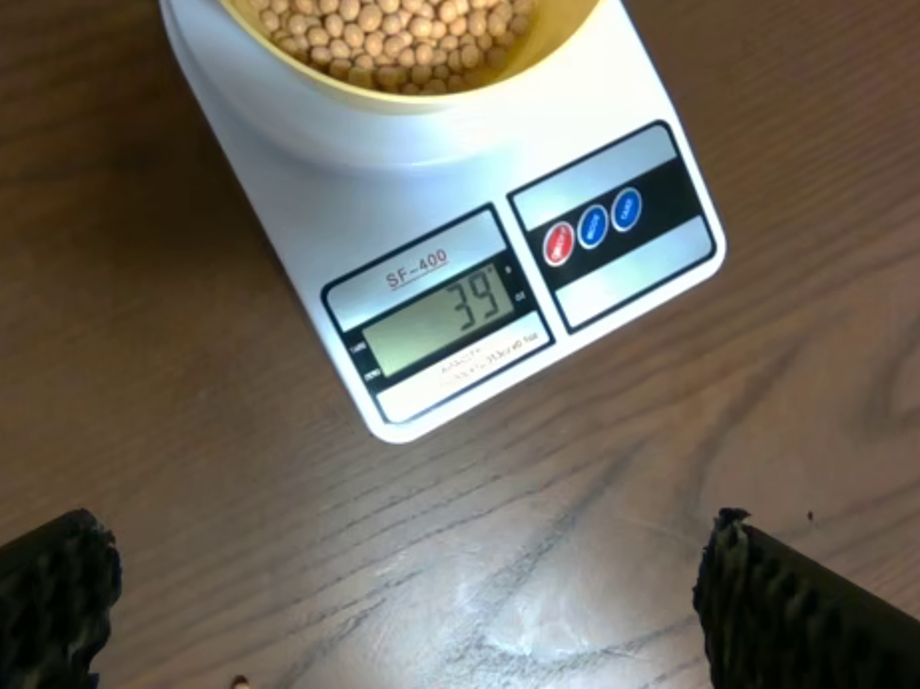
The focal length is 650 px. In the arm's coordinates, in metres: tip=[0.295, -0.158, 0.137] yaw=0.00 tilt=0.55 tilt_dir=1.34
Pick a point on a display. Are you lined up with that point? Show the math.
Display: pixel (466, 303)
Where the gripper would land: (359, 450)
Gap right in the image: about 0.035 m
Gap up in the image: about 0.053 m
Image right, in the arm's axes = (cos(yaw), sin(yaw)) = (cos(0.00), sin(0.00)) = (1.000, 0.000)
Image up, in the arm's axes = (-sin(yaw), cos(yaw)) = (0.000, 1.000)
Move = gap right * image right + gap up * image up = 0.035 * (1.000, 0.000) + 0.053 * (0.000, 1.000) = (0.035, 0.053) m
Target = tip + move = (0.295, -0.158) + (0.035, 0.053) = (0.330, -0.105) m
Length of the move = sqrt(0.035^2 + 0.053^2) = 0.064 m
Lined up (within 0.02 m)? 0.064 >= 0.02, so no
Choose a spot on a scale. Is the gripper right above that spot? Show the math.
Scale: pixel (484, 229)
Where the gripper would land: (359, 450)
Gap right in the image: about 0.040 m
Gap up in the image: about 0.078 m
Image right, in the arm's axes = (cos(yaw), sin(yaw)) = (cos(0.00), sin(0.00)) = (1.000, 0.000)
Image up, in the arm's axes = (-sin(yaw), cos(yaw)) = (0.000, 1.000)
Move = gap right * image right + gap up * image up = 0.040 * (1.000, 0.000) + 0.078 * (0.000, 1.000) = (0.040, 0.078) m
Target = tip + move = (0.295, -0.158) + (0.040, 0.078) = (0.335, -0.080) m
Length of the move = sqrt(0.040^2 + 0.078^2) = 0.088 m
Lined up (within 0.02 m)? 0.088 >= 0.02, so no
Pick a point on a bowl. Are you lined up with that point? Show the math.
Bowl: pixel (564, 10)
Where the gripper would land: (359, 450)
Gap right in the image: about 0.051 m
Gap up in the image: about 0.130 m
Image right, in the arm's axes = (cos(yaw), sin(yaw)) = (cos(0.00), sin(0.00)) = (1.000, 0.000)
Image up, in the arm's axes = (-sin(yaw), cos(yaw)) = (0.000, 1.000)
Move = gap right * image right + gap up * image up = 0.051 * (1.000, 0.000) + 0.130 * (0.000, 1.000) = (0.051, 0.130) m
Target = tip + move = (0.295, -0.158) + (0.051, 0.130) = (0.346, -0.028) m
Length of the move = sqrt(0.051^2 + 0.130^2) = 0.140 m
Lined up (within 0.02 m)? 0.140 >= 0.02, so no
